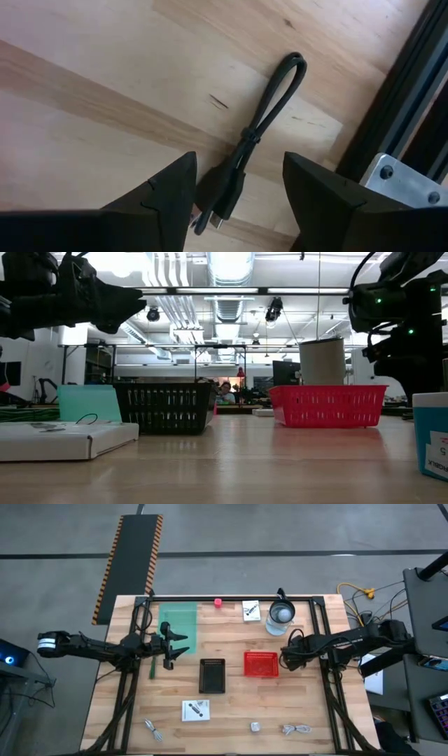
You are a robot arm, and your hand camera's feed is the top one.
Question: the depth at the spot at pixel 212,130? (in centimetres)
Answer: 13.6 cm

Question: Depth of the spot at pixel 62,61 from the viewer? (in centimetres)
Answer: 10.9 cm

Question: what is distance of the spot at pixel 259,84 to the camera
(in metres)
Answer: 0.137 m

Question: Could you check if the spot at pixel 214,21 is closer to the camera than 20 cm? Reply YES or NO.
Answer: YES

